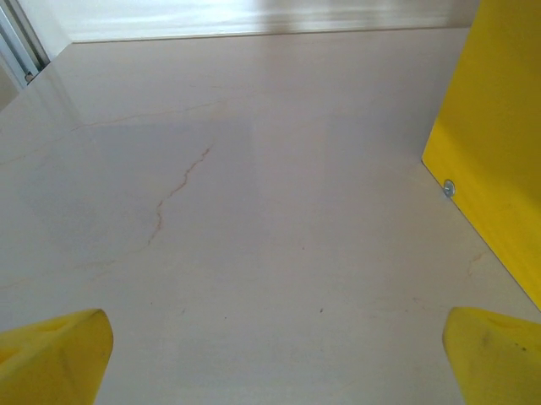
[request] The spot at 99,272 and the spot at 269,85: which of them is farther from the lens?
[reply] spot at 269,85
[request] Quick one: depth of the spot at 190,265, in centimetres? Digits only.
[reply] 18.8
[request] Determine the distance from the spot at 267,251 to the spot at 99,272. [centimetres] Digits only.
[reply] 9.6
[request] If you measured straight from the spot at 135,267 to the spot at 252,387 with a ruler, what would you get, in centimetres? Digits only.
[reply] 9.3
